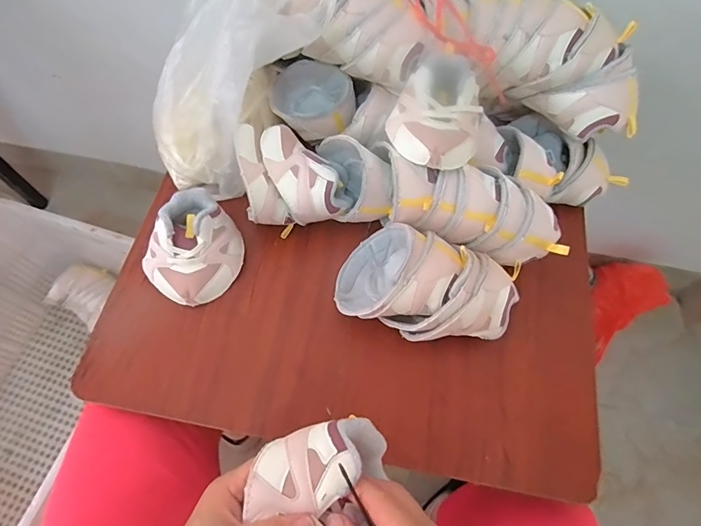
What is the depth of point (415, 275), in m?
0.425
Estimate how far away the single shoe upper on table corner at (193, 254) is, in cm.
50.1
